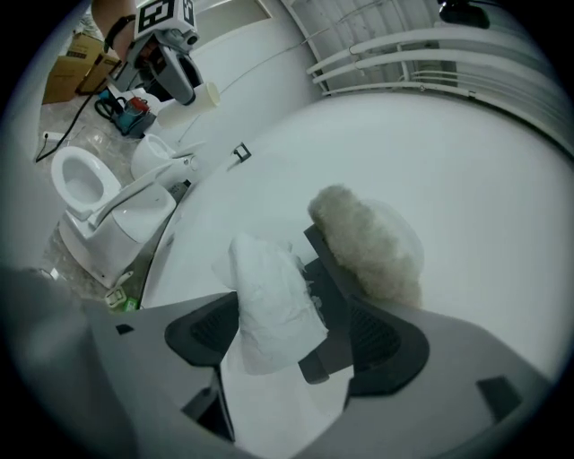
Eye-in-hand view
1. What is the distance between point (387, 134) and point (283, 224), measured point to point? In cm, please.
47.3
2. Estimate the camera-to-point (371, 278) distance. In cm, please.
9.3
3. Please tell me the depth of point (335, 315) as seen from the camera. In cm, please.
16.6
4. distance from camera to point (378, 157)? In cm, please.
30.5
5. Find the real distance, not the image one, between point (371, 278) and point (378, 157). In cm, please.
36.4
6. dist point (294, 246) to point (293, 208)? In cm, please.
11.1
